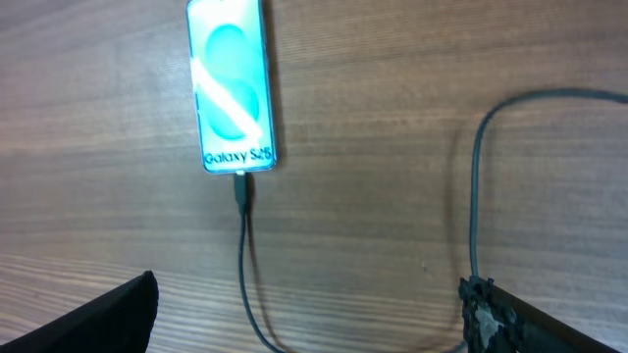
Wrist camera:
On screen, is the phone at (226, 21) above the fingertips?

yes

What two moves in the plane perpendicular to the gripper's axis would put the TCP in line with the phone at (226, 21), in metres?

left by 0.070 metres / up by 0.079 metres

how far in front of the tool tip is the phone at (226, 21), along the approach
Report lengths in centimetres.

roughly 21.3 centimetres

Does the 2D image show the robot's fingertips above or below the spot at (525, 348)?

above

